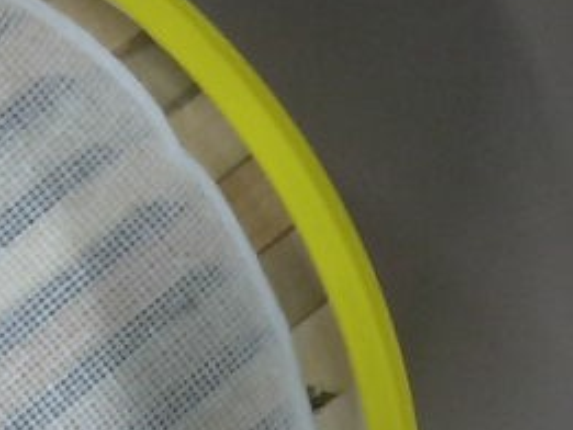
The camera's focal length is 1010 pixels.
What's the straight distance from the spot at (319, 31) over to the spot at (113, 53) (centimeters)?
10.2 cm
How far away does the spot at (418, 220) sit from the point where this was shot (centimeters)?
25.8 cm
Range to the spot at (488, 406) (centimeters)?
25.6 cm
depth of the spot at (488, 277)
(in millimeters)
257 mm
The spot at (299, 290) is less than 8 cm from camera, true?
no
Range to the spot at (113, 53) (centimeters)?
16.8 cm
